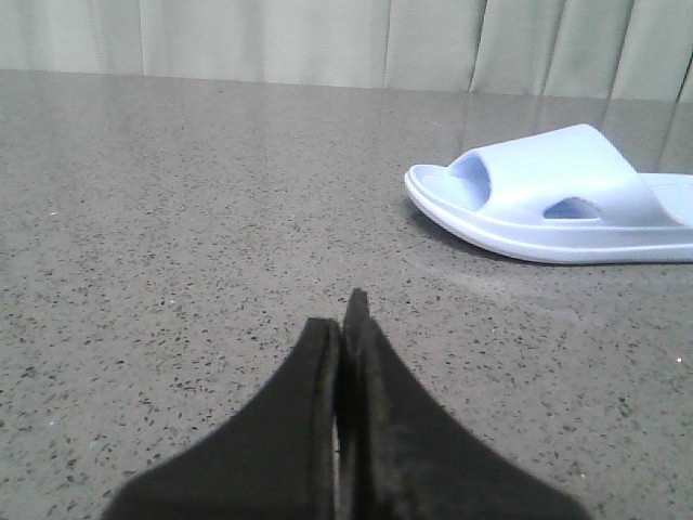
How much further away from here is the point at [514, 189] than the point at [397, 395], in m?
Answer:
Around 0.234 m, I think.
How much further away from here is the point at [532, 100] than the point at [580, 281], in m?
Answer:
Around 0.403 m, I think.
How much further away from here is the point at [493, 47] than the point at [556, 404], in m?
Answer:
Around 0.484 m, I think.
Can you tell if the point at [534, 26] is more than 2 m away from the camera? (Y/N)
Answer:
N.
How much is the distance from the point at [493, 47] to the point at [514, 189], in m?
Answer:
I'd say 0.446 m.
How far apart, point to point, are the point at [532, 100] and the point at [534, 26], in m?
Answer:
Roughly 0.092 m.
